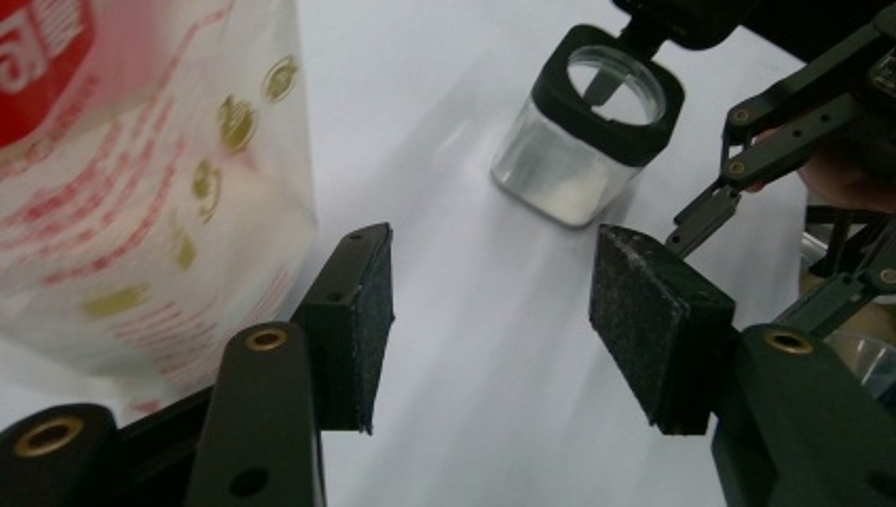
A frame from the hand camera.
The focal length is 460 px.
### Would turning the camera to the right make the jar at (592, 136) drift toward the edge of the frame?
no

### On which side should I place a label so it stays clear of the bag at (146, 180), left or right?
right

